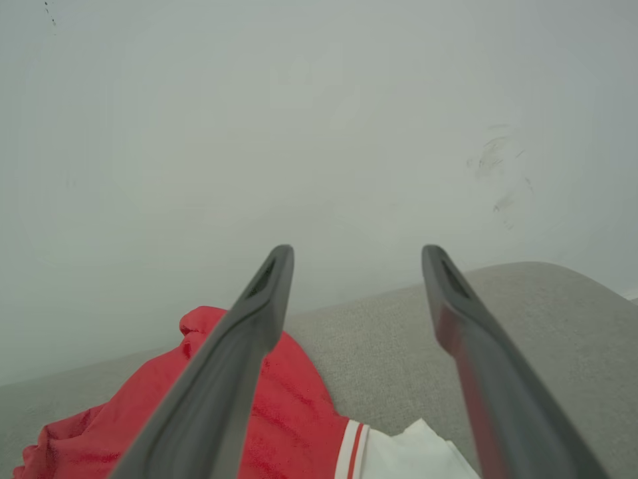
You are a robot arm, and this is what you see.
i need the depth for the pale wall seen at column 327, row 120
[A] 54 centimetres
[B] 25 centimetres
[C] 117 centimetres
[A]
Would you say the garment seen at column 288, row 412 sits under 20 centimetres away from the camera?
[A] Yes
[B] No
[B]
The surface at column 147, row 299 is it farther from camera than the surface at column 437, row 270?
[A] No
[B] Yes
[B]
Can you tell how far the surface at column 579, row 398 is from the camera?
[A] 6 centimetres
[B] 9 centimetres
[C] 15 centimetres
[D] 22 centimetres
[D]
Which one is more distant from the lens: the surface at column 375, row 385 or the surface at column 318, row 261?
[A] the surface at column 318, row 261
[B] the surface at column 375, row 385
[A]
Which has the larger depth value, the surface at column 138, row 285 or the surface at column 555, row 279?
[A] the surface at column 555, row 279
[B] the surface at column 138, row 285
[B]
